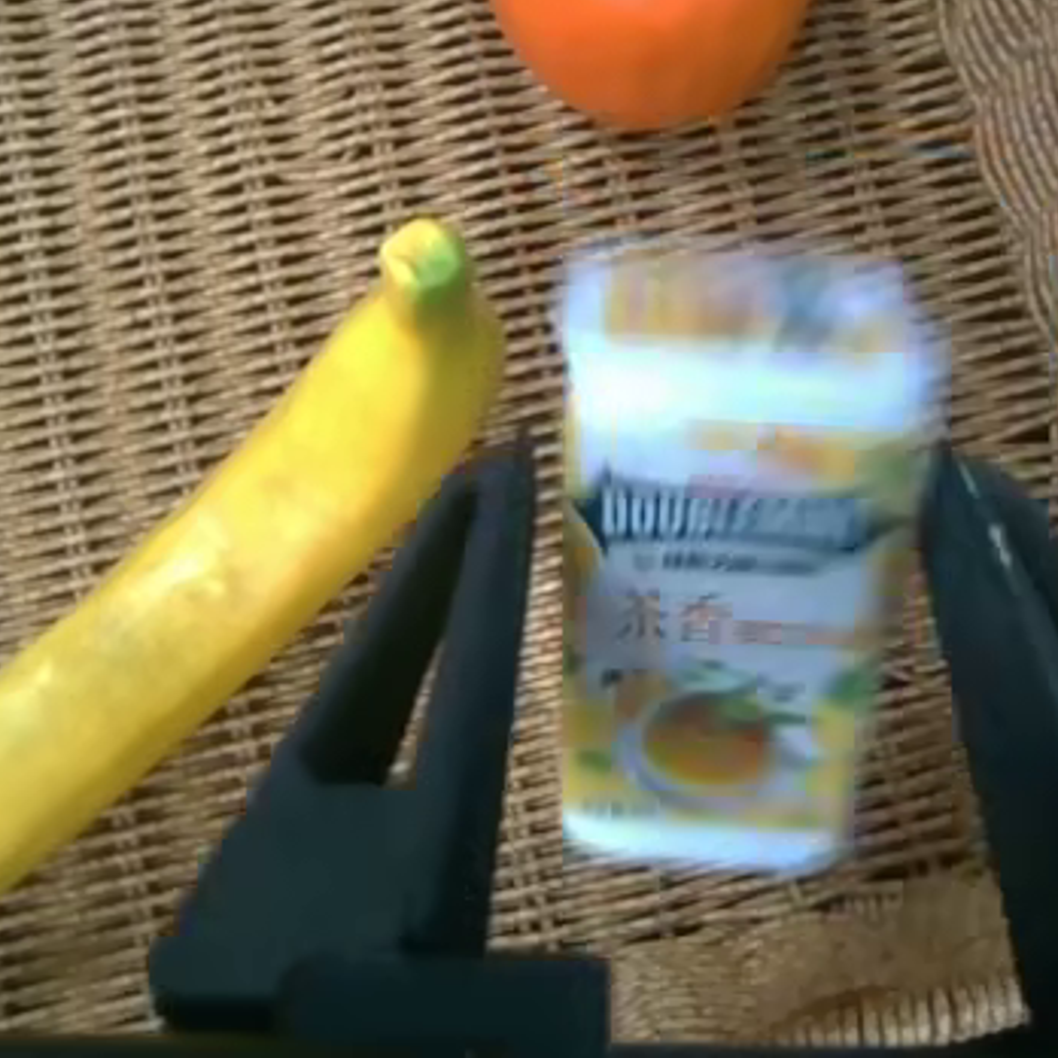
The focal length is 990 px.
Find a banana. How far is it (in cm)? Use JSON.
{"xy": [114, 725], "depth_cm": 18.9}
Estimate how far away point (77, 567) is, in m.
0.230
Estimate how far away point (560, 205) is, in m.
0.245
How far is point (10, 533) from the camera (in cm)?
23.1
